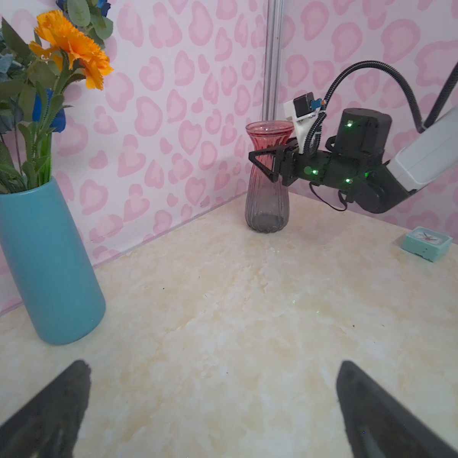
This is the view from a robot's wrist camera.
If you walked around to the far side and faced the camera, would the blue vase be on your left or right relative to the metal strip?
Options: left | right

right

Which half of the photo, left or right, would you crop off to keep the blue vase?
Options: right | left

right

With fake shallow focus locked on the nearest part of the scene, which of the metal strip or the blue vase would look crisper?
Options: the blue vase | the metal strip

the blue vase

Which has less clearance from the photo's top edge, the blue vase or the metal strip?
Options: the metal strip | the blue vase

the metal strip

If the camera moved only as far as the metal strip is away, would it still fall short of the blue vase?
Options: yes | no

no

